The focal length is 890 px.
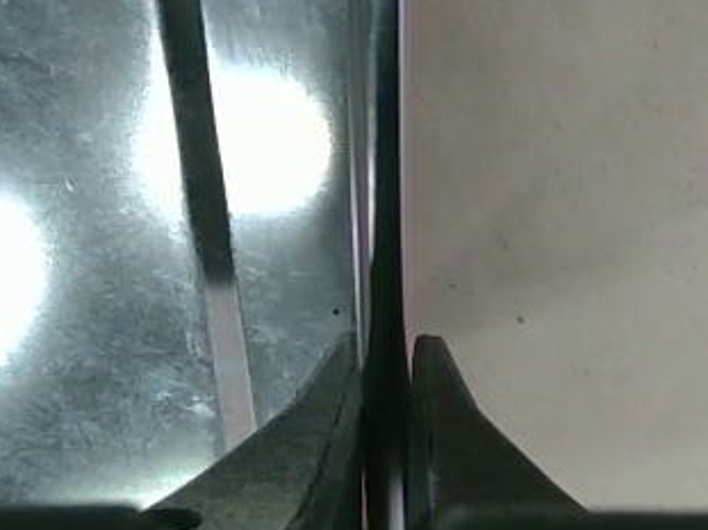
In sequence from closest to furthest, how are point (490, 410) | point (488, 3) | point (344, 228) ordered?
point (488, 3)
point (344, 228)
point (490, 410)

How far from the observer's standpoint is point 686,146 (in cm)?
14.4

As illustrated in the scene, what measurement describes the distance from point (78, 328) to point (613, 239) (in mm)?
97

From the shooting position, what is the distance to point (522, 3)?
131mm

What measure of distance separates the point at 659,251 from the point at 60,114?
10.3 centimetres

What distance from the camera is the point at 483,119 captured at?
142 millimetres

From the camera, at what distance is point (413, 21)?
133 millimetres

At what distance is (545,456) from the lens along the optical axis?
0.18 meters

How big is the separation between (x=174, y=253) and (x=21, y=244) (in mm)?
25

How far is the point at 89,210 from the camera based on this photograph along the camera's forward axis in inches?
5.93

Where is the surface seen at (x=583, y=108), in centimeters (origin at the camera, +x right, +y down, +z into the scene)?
(3.7, -2.6, 14.1)

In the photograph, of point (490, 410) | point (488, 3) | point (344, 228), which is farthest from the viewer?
point (490, 410)

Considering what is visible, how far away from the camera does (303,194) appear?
5.87 inches

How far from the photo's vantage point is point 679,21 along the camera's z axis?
5.22 inches

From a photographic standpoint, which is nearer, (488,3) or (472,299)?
(488,3)

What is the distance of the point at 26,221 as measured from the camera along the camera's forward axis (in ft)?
0.50

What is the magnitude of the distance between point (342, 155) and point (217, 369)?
5.0 cm

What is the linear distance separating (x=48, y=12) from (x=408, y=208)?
63 mm

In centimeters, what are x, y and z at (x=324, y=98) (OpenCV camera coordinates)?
(-0.4, -2.6, 13.9)

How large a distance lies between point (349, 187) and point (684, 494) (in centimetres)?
10.4

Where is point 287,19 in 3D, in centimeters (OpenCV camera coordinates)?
(-1.0, -3.7, 13.3)

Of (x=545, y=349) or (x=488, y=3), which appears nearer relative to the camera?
(x=488, y=3)

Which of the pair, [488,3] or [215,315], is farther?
[215,315]
